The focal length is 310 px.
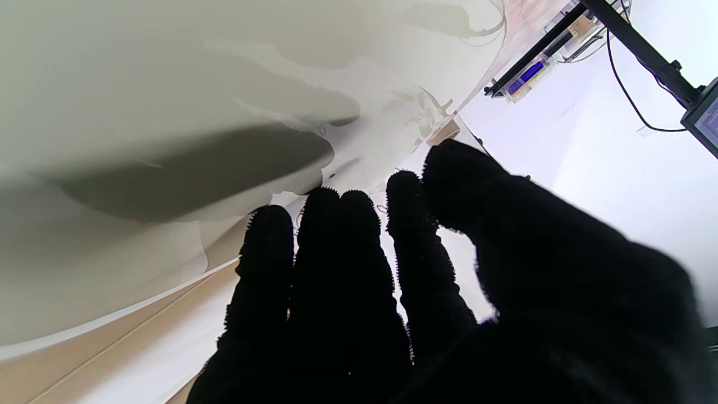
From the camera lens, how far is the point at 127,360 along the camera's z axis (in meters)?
0.332

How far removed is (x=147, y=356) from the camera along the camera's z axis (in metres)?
0.344

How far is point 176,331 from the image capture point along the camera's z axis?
0.365 meters

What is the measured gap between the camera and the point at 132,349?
336 millimetres

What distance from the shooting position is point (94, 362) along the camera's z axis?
31.6 centimetres
